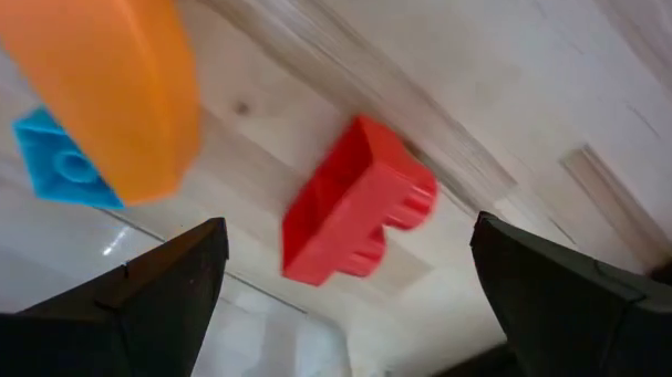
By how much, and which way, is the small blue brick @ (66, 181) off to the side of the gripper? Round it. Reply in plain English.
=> Looks like 10 cm left.
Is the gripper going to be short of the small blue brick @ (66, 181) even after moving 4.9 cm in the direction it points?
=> no
